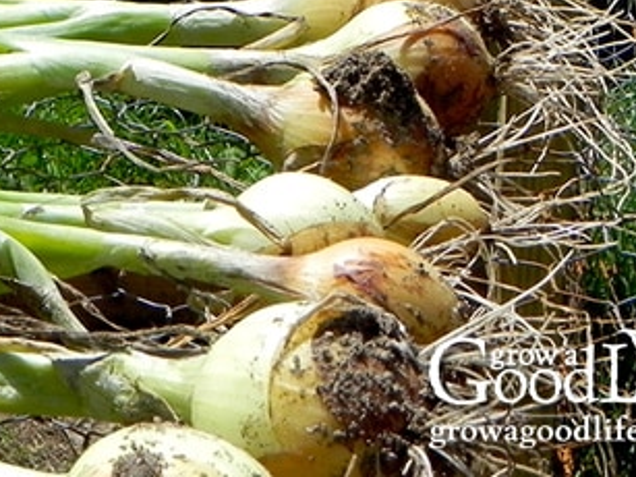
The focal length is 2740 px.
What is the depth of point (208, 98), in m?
1.159
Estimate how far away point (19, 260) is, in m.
1.038
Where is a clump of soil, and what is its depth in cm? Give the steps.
Location: (371, 382)
Endpoints: (342, 314), (402, 457)
Apparent size = √((402 - 342)² + (457 - 314)²) = 155 px
True size ≈ 5.5 cm
Distance = focal length × true size / apparent size = 2740 × 5.5 / 155 = 97.2 cm
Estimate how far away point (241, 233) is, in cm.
107.5
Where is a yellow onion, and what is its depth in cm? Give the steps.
Location: (241, 218)
Endpoints: (30, 218), (373, 218)
Apparent size = 373 - 30 = 343 px
True size ≈ 13.5 cm
Distance = focal length × true size / apparent size = 2740 × 13.5 / 343 = 107.8 cm
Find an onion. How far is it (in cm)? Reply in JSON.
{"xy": [266, 9], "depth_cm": 123.4}
